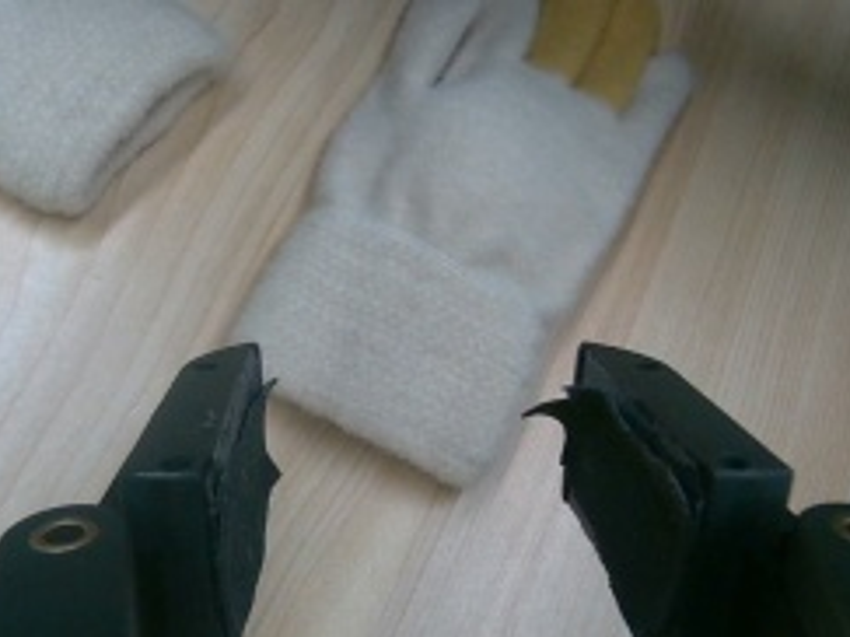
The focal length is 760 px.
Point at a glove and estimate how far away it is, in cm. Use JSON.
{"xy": [484, 166], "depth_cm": 20.4}
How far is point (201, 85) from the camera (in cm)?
22.4
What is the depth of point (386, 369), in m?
0.190
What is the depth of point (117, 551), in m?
0.073
